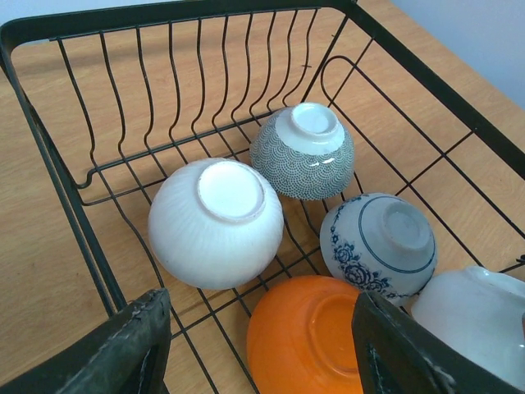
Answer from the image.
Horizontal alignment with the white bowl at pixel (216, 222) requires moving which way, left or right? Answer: left
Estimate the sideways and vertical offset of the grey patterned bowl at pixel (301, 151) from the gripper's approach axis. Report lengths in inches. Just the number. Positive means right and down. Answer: (1.4, 1.0)
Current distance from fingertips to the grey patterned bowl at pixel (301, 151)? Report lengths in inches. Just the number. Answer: 9.1
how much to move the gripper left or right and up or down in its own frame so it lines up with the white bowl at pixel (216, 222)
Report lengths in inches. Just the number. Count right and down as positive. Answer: (-1.4, 1.9)
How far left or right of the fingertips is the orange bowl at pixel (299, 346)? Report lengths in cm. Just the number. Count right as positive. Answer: 2.5
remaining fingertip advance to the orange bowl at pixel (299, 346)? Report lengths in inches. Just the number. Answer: 3.2
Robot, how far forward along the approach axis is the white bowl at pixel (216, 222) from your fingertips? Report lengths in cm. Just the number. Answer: 13.0
